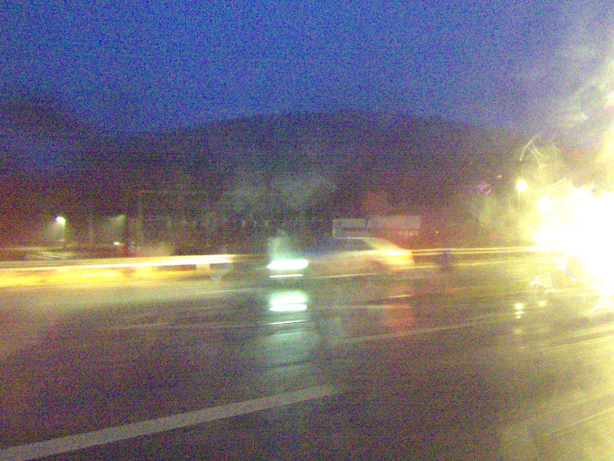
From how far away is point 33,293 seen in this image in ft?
35.7

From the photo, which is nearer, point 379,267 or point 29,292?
point 29,292

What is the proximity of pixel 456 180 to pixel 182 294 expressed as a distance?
24.0 feet

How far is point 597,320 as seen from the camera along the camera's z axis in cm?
683

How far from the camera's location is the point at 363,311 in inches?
310

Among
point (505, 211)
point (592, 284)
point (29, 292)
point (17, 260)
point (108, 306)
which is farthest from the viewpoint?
point (505, 211)

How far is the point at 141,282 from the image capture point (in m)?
14.5

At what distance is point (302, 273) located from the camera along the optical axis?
41.7 ft

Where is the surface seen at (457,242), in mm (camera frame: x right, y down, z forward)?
(3793, 293, 10041)

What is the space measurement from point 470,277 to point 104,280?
11.3m

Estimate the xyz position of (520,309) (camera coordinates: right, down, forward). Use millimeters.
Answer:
(4367, 1544, 8011)

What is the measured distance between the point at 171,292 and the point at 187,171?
21.5 m

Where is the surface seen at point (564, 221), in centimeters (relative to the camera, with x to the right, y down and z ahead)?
(2156, -76, 3266)

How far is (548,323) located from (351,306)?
3.63 metres

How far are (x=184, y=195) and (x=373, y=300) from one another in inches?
965

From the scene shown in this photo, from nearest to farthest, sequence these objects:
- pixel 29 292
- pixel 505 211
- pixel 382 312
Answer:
pixel 382 312
pixel 29 292
pixel 505 211

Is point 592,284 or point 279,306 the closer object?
point 279,306

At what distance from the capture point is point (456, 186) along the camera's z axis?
9.99 m

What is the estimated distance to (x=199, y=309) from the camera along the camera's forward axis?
841cm

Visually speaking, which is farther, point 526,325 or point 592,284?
point 592,284

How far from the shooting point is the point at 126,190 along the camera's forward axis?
123 feet

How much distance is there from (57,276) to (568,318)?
46.4 ft

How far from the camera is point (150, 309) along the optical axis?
27.7 ft
